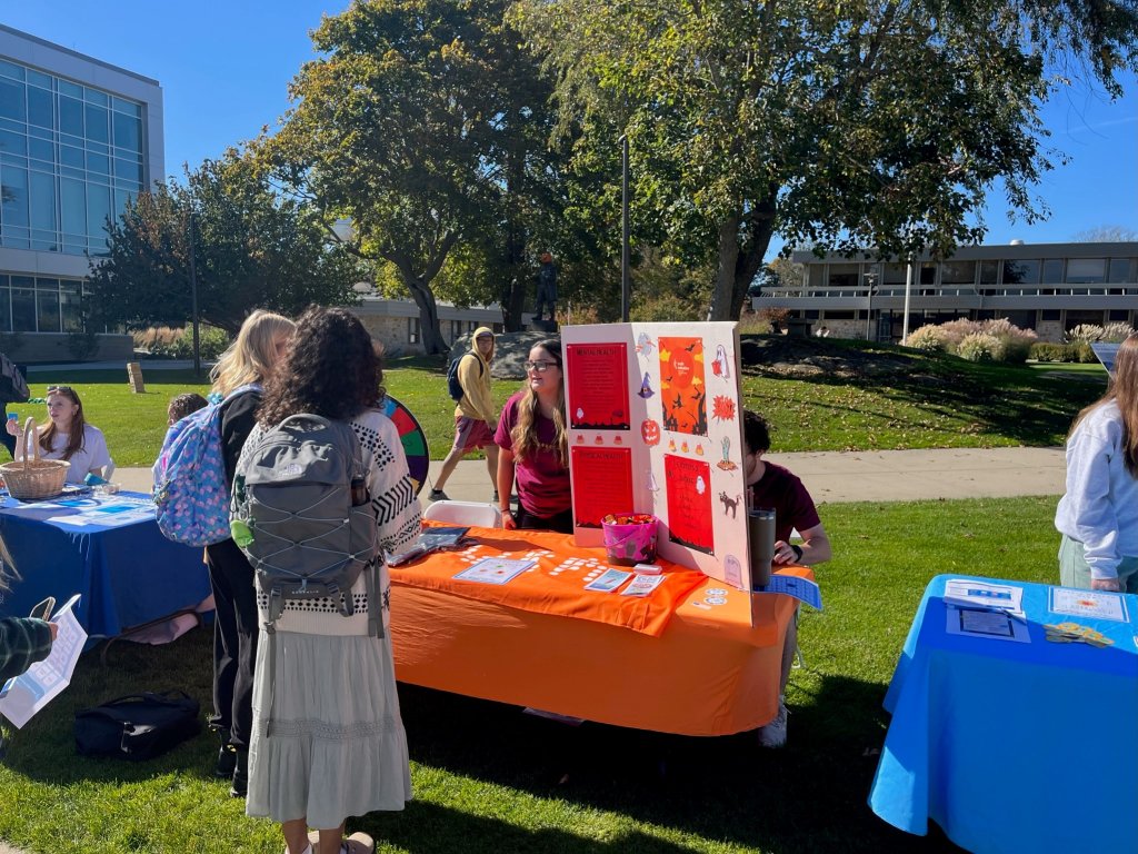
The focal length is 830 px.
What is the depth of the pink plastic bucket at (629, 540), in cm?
359.6
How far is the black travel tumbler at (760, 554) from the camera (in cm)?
318.6
